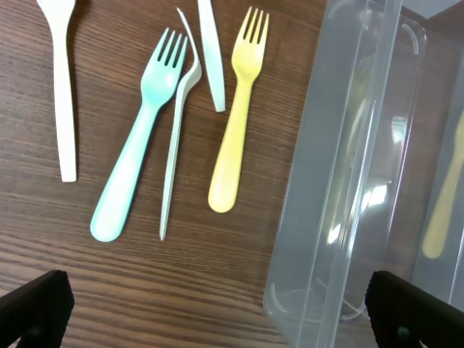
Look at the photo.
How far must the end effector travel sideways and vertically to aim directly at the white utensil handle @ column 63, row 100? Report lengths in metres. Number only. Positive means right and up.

[-0.109, 0.024]

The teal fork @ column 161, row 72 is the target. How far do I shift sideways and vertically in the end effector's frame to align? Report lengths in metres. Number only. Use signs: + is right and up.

[-0.044, 0.038]

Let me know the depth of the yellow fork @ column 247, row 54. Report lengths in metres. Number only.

0.250

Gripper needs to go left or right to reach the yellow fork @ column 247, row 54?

right

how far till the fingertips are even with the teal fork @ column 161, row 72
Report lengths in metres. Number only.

0.170

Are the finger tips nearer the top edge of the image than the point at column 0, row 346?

yes

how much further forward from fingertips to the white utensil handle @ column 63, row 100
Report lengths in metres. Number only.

0.145

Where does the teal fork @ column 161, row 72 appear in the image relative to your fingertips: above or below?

above

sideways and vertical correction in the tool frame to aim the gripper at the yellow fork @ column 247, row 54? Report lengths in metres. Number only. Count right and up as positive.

[0.021, 0.048]

